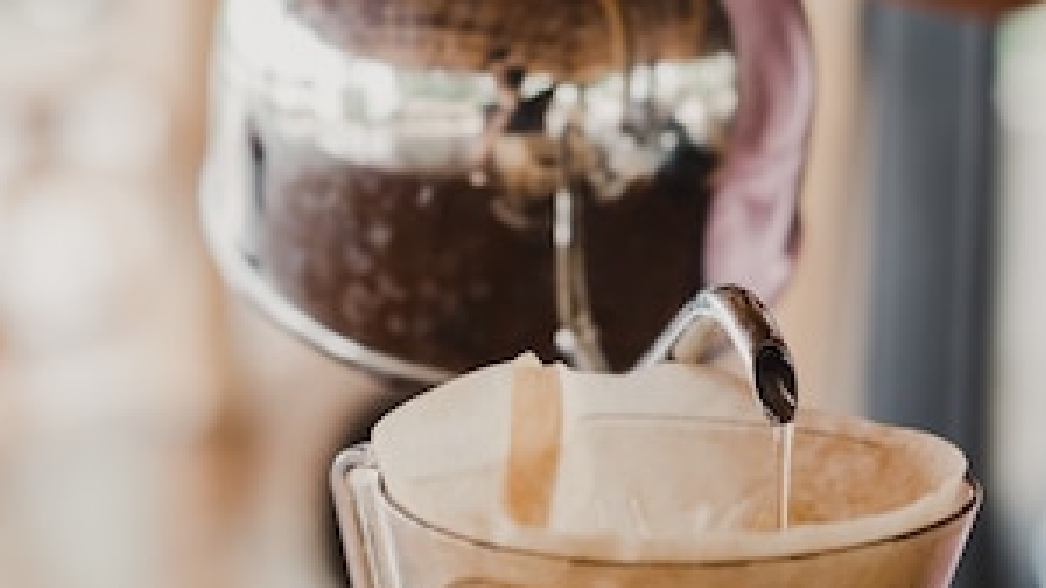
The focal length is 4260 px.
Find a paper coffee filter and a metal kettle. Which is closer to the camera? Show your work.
Paper coffee filter: at (652, 467), depth: about 80.5 cm
Metal kettle: at (505, 82), depth: about 92.6 cm
Comparison: 80.5 < 92.6
Answer: paper coffee filter
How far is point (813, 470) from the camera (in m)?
0.81
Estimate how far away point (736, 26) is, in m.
0.96
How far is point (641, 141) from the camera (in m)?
0.94
